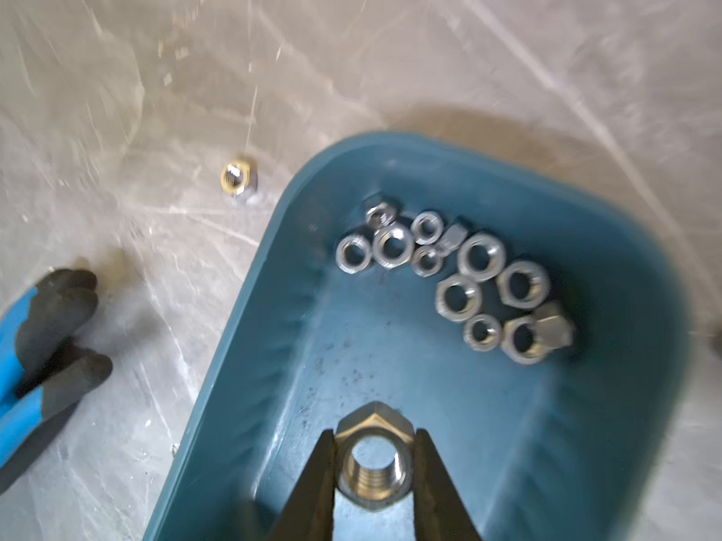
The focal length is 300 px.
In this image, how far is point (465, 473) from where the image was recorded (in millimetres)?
170

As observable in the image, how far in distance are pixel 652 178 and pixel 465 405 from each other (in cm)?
16.0

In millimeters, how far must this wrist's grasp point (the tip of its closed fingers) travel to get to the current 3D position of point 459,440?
103

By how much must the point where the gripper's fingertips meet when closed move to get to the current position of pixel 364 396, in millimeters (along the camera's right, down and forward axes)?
(0, 21, 92)

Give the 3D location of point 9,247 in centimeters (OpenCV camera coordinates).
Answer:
(-28.9, -1.7, 25.5)

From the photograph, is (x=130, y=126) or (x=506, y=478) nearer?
(x=506, y=478)

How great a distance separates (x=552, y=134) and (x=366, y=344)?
6.42 inches

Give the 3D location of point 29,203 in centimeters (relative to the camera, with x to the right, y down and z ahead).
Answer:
(-27.3, -5.2, 25.5)

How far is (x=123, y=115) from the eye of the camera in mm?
245

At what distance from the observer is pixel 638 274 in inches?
4.67

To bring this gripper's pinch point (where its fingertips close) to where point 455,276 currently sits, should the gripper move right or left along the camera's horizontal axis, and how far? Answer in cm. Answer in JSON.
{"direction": "right", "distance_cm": 5.2}

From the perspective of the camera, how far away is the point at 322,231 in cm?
17.8

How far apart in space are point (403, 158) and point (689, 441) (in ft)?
0.651

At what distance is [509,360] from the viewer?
0.562 feet

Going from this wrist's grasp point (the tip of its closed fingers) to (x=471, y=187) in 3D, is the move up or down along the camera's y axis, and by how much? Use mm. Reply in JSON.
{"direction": "up", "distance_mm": 86}

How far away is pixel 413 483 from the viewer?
88mm

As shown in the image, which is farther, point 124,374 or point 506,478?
point 124,374

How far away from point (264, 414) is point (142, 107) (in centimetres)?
23.8

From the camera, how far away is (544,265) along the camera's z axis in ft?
0.543

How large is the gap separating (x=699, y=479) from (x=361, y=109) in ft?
0.886

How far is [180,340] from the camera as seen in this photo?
0.217 m

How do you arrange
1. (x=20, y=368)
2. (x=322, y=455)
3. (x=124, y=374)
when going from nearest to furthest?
(x=322, y=455), (x=20, y=368), (x=124, y=374)

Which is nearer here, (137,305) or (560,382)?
(560,382)

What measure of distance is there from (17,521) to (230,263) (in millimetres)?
244

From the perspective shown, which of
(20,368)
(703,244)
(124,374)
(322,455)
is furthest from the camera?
(124,374)

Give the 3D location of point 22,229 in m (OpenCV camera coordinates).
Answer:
(-0.278, -0.031, 0.254)

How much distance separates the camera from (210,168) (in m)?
0.225
